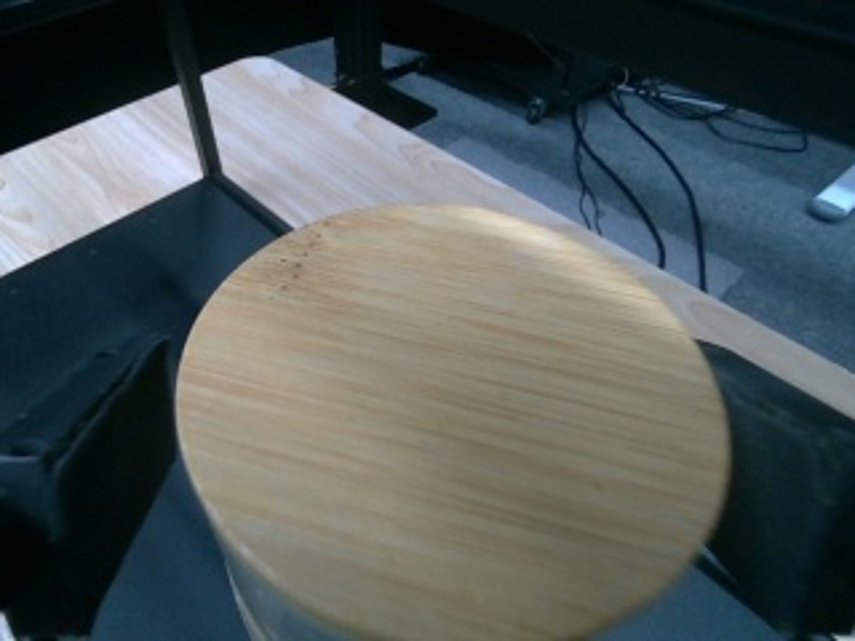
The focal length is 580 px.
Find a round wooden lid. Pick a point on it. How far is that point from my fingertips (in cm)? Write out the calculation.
Where the fingertips would meet: at (389, 364), depth ≈ 11.2 cm
Round wooden lid: at (452, 420), depth ≈ 6.8 cm
Forward = object depth − fingertip depth = 6.8 − 11.2 = -4.4 cm
Right of the fingertips ≈ 0.4 cm
Down from the fingertips ≈ 0.3 cm
Distance = √(forward² + right² + down²) = √((-4.4)² + 0.4² + 0.3²) = 4.4 cm
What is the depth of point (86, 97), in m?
1.297
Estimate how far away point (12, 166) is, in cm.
41.1
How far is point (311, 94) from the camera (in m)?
0.463
